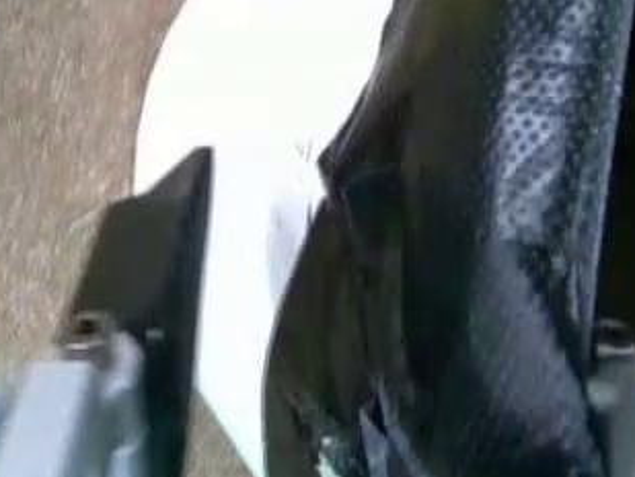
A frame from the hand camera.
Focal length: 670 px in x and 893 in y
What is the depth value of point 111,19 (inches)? 12.1 in.
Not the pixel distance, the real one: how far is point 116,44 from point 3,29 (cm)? 5.1 cm.
